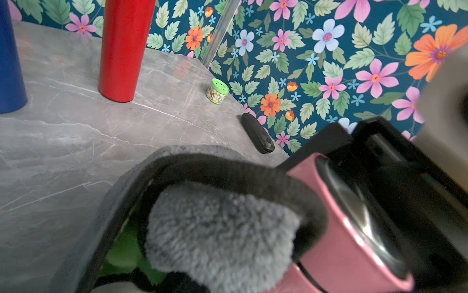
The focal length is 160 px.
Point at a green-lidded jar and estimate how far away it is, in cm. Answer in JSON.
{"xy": [218, 90], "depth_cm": 53.9}
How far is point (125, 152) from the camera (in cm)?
27.7
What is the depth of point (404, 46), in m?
0.446
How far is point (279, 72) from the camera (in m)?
0.641
